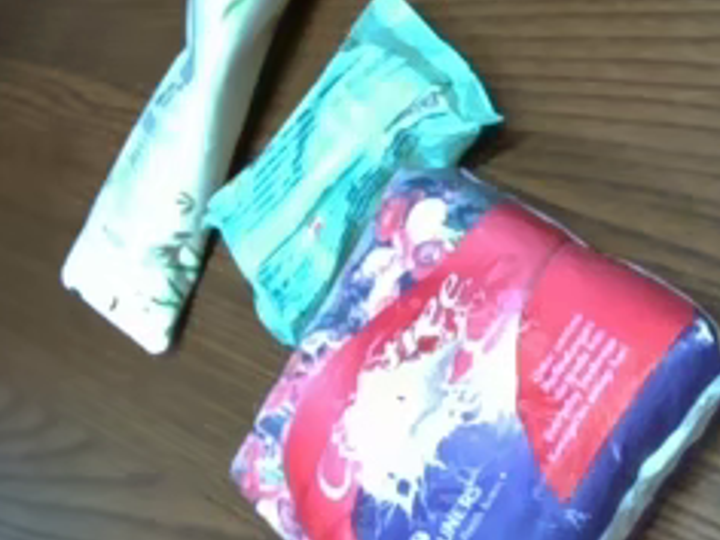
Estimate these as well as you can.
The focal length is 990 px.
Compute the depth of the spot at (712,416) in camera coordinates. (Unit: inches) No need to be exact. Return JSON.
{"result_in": 12}

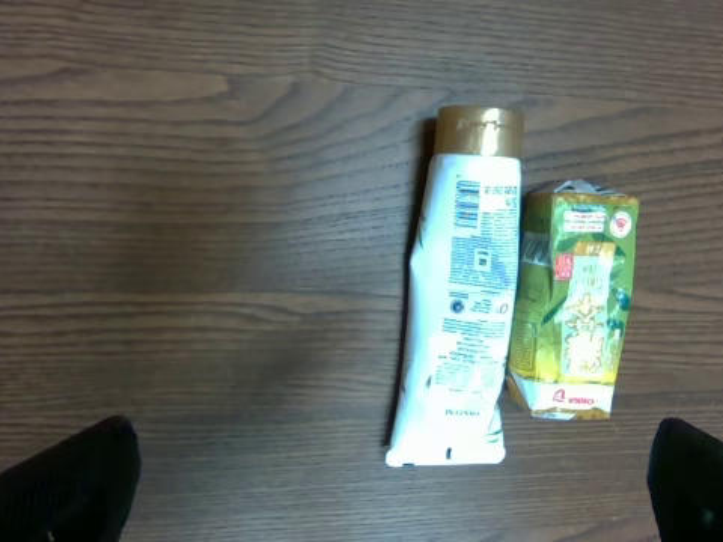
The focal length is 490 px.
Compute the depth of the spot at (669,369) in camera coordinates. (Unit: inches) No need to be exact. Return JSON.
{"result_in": 13}

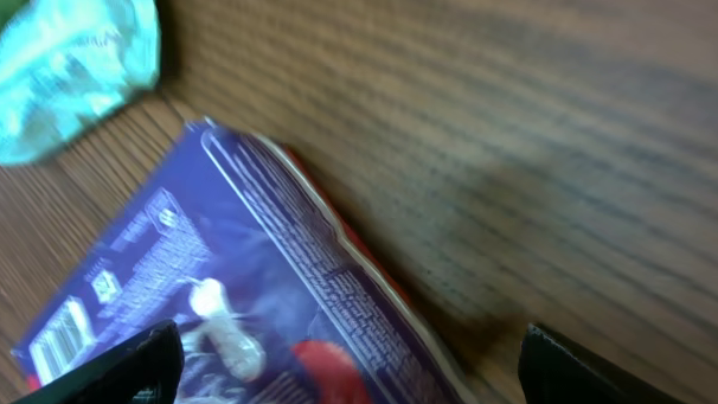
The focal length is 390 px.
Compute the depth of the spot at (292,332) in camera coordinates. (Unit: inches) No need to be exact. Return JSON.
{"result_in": 4}

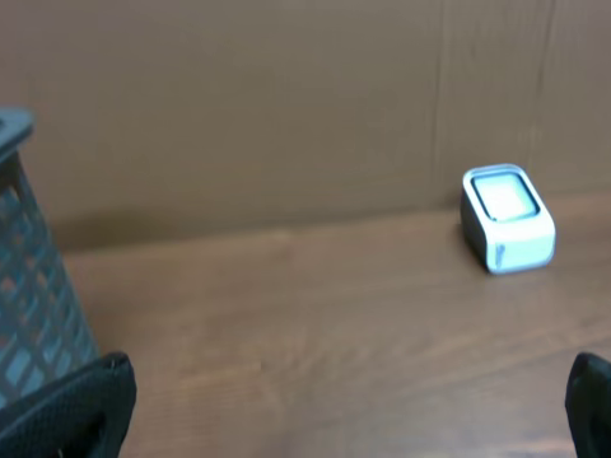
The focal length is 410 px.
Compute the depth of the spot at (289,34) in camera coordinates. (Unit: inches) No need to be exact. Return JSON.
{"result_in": 20}

